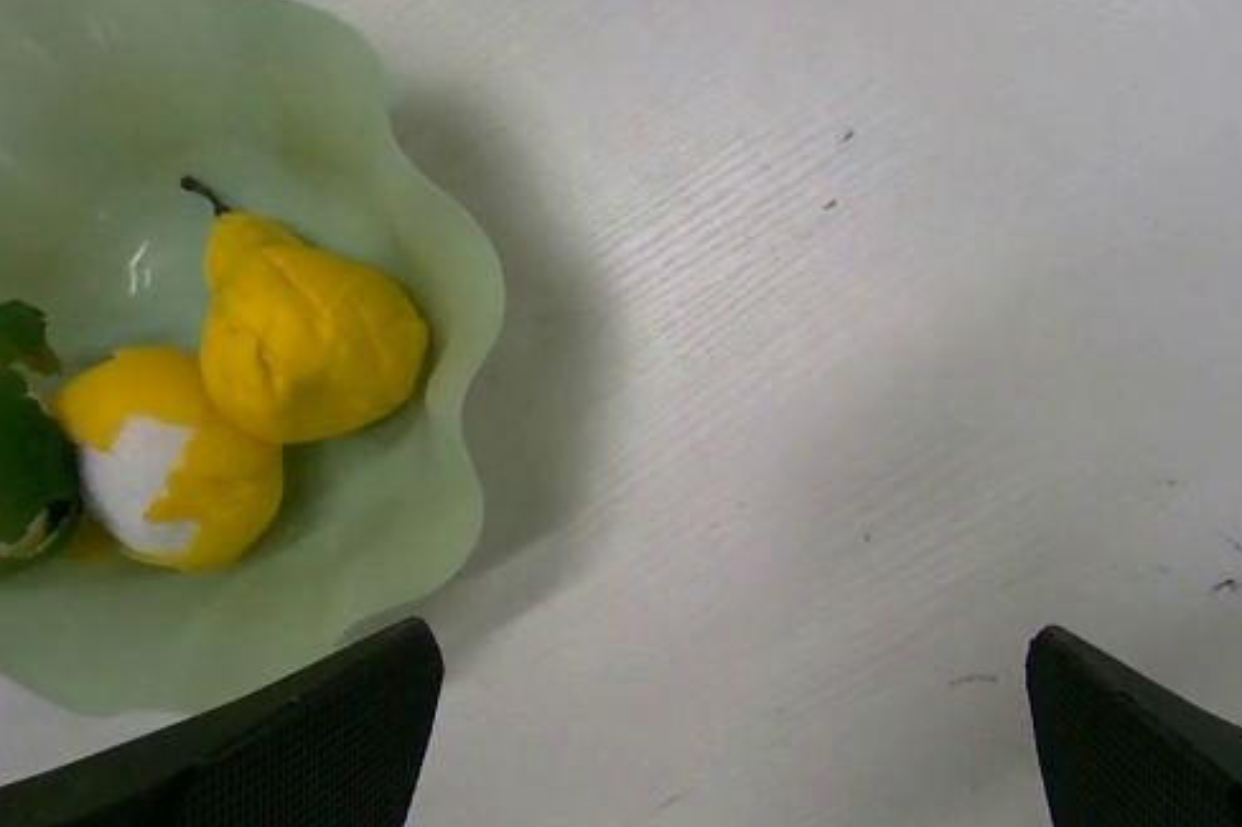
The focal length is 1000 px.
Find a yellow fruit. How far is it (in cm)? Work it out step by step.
Position in the image: (187, 489)
Opposite edges: (98, 521), (216, 413)
Span in pixels = sqrt((216 - 98)^2 + (521 - 413)^2) = 160 px
Real span ≈ 5.0 cm
Distance from the camera = focal length * real span / span in pixels = 1000 * 5.0 / 160 = 31.2 cm
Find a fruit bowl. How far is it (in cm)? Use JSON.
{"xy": [118, 77], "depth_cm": 30.4}
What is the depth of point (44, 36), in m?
0.293
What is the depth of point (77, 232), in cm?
33.5
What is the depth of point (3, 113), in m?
0.305
